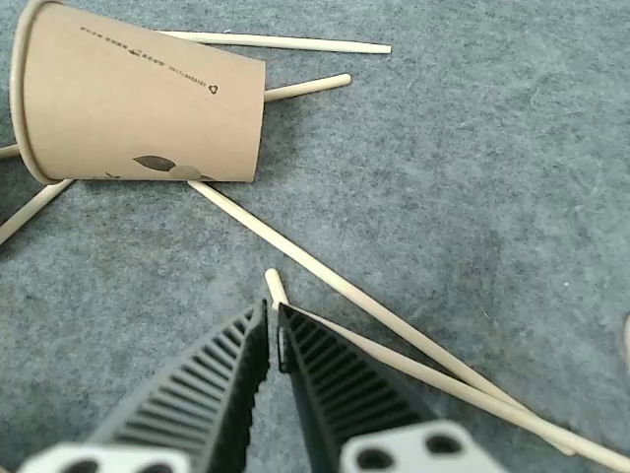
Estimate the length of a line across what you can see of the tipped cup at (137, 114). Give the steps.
True size: about 5.0 cm
Edges: (137, 27), (137, 179)
Apparent size = 179 - 27 = 152 px
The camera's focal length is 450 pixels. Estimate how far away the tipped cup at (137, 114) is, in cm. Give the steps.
Depth = focal length * true size / apparent size = 450 * 5.0 / 152 = 14.8 cm
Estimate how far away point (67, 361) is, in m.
0.156
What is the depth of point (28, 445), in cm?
14.7
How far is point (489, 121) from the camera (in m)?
0.196
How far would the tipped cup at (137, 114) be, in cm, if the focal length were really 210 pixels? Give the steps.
Depth = focal length * true size / apparent size = 210 * 5.0 / 152 = 6.9 cm
